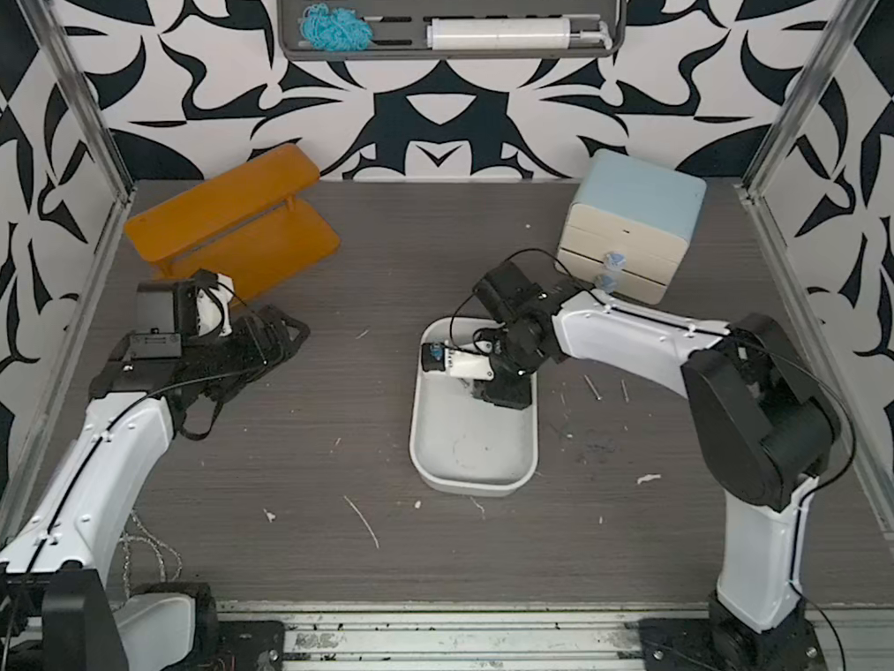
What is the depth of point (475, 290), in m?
0.821
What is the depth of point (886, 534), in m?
0.849
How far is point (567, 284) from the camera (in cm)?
72.9
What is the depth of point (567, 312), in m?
0.679
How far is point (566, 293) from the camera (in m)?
0.711
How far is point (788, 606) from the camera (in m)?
0.639
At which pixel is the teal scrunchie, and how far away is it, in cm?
(337, 29), 91.9 cm
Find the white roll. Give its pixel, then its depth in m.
(444, 33), 0.916 m
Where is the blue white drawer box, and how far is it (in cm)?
(628, 228), 96.8 cm
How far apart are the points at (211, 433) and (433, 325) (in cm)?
36.2
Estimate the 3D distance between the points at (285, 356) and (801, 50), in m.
0.924
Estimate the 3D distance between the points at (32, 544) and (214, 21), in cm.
79.0
